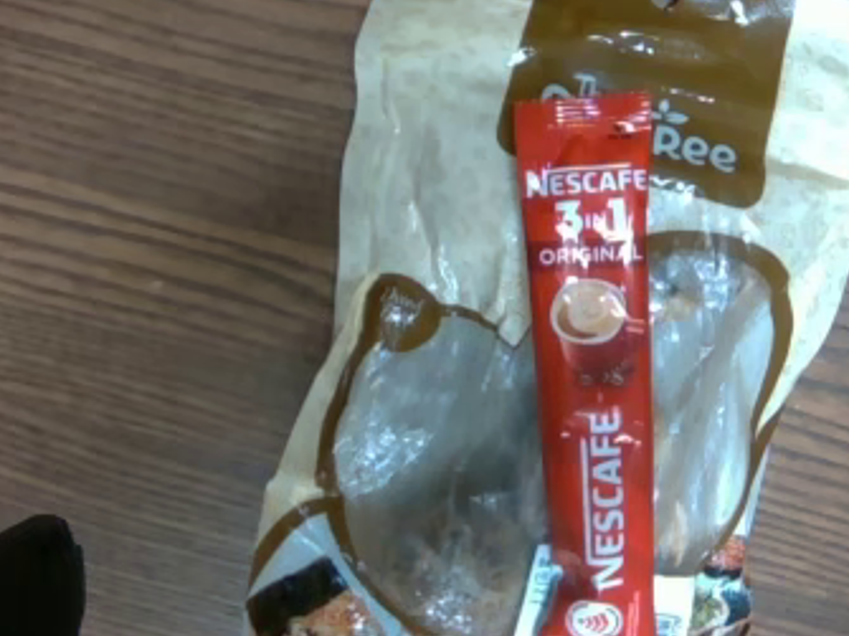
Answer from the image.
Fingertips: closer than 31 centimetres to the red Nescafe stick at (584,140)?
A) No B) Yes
B
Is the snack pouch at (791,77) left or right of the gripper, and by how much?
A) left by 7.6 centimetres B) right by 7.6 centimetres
B
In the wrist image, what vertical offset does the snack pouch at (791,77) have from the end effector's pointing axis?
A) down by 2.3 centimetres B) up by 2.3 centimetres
B
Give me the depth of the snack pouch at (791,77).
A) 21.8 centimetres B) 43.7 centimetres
A
